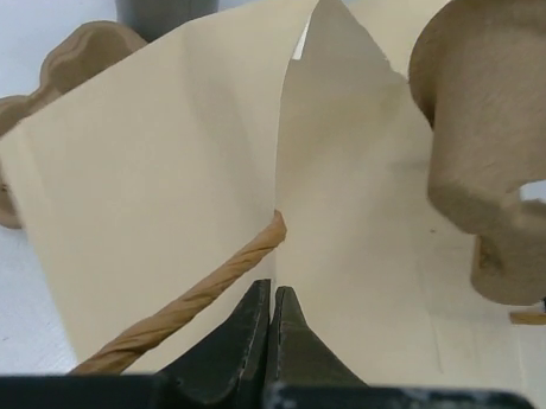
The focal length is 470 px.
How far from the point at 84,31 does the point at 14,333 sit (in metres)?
0.284

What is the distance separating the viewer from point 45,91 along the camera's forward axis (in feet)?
1.413

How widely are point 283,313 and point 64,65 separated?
0.413 metres

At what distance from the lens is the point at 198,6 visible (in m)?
0.458

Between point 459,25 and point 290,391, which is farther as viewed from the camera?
point 459,25

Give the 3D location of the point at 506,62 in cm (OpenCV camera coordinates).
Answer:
(5.5, -3.4, 11.0)

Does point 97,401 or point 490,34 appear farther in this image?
point 490,34

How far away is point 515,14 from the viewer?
0.109m

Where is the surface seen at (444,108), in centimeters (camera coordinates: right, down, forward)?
(4.4, -2.5, 12.1)

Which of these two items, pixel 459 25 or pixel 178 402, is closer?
pixel 178 402

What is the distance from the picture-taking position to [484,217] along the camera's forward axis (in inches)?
4.55

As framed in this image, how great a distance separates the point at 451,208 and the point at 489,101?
0.089 ft

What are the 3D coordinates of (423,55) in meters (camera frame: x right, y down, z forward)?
(0.043, -0.042, 0.134)

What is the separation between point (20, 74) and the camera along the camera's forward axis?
0.483 metres

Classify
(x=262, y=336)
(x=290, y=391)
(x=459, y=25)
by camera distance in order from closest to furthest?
(x=290, y=391), (x=262, y=336), (x=459, y=25)

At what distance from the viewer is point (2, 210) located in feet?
1.286

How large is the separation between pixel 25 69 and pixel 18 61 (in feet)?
0.037

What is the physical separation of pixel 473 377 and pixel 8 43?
20.45 inches

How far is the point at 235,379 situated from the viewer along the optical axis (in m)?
0.074

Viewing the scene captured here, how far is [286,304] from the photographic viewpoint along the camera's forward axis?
4.70 inches

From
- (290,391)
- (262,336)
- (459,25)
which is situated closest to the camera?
(290,391)

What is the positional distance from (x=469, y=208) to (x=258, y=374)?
0.069 m

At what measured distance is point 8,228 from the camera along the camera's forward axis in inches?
15.62
